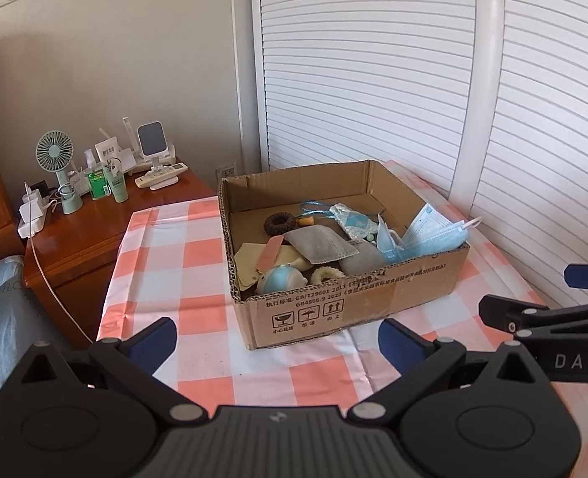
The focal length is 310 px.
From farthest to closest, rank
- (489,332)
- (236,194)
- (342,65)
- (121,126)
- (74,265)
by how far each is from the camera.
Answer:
(121,126) > (342,65) > (74,265) > (236,194) > (489,332)

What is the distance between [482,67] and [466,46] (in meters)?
0.072

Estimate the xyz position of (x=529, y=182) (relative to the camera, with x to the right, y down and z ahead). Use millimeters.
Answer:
(382, -93, 389)

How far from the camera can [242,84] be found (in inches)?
37.91

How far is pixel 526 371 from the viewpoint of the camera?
0.065 m

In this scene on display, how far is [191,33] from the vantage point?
779mm

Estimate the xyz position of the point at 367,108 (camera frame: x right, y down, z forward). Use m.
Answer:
(0.173, -0.302, 0.666)

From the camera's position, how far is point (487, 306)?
0.500 ft

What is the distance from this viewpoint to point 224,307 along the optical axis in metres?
0.345

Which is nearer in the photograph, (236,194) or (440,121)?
(236,194)

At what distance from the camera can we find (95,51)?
2.066ft

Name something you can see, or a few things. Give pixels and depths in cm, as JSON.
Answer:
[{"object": "table", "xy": [205, 363], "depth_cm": 28.6}, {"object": "cardboard box", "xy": [348, 305], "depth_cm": 29.1}]

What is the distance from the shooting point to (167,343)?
0.398ft

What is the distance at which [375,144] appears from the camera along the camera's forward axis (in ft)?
2.265

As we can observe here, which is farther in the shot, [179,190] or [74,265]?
[179,190]

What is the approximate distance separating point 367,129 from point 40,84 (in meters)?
0.901

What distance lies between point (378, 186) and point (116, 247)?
508 millimetres

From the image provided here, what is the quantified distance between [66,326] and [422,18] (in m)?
0.988
